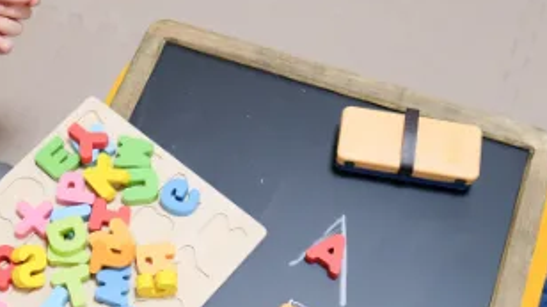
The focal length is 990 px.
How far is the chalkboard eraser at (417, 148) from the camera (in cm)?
96.6
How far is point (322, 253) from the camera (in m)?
0.931
